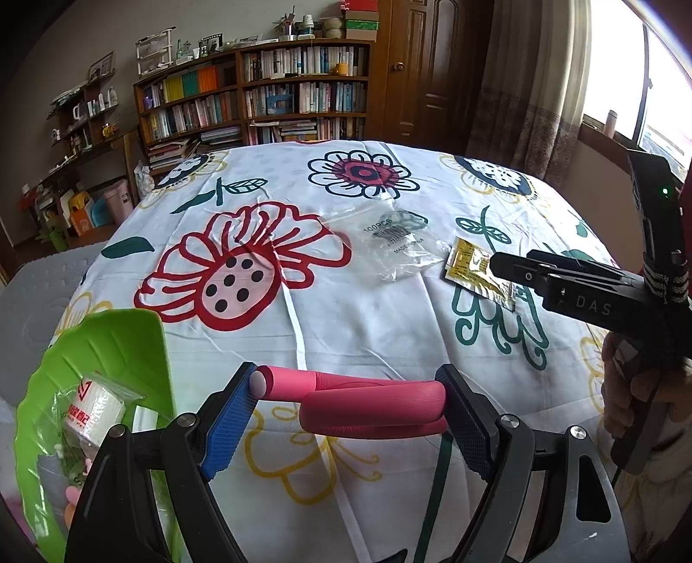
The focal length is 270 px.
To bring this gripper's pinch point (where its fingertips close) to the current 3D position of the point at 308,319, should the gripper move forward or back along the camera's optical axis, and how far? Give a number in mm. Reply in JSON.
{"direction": "forward", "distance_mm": 55}

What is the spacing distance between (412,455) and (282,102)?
5.960 ft

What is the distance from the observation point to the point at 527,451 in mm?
53

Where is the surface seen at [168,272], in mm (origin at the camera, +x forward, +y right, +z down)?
(207, -166, -20)

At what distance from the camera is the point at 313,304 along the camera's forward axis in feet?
0.635

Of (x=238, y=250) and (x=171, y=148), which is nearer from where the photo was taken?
(x=238, y=250)

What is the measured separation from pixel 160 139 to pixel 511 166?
92.72 inches

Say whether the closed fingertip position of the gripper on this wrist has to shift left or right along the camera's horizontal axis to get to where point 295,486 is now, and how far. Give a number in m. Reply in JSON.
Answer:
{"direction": "left", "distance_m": 0.028}

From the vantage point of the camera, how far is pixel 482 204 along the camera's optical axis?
31.0 centimetres

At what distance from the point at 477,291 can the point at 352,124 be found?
5.517 feet

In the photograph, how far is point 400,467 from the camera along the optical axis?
0.125 metres

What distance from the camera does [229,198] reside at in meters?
0.288

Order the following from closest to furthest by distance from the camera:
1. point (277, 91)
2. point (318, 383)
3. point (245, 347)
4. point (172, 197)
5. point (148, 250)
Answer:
1. point (318, 383)
2. point (245, 347)
3. point (148, 250)
4. point (172, 197)
5. point (277, 91)

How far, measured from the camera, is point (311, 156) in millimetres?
370

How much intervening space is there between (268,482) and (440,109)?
2141 mm

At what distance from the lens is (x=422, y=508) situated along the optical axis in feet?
0.354

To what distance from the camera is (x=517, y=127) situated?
3.724 ft

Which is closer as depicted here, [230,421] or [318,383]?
[230,421]

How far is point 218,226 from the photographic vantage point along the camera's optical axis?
0.822 feet

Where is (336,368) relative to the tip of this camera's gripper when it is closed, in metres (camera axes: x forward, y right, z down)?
(0.033, -0.006, 0.012)

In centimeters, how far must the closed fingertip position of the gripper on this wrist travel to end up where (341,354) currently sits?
4.0

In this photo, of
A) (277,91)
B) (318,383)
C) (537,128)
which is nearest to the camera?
(318,383)

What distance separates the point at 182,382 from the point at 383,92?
6.263 feet

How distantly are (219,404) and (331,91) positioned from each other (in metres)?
1.786

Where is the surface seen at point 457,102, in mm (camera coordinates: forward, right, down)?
(1469, 812, -1407)

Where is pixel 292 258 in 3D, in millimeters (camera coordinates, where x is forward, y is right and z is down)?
(221, -47, -30)

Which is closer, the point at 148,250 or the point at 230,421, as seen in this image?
the point at 230,421
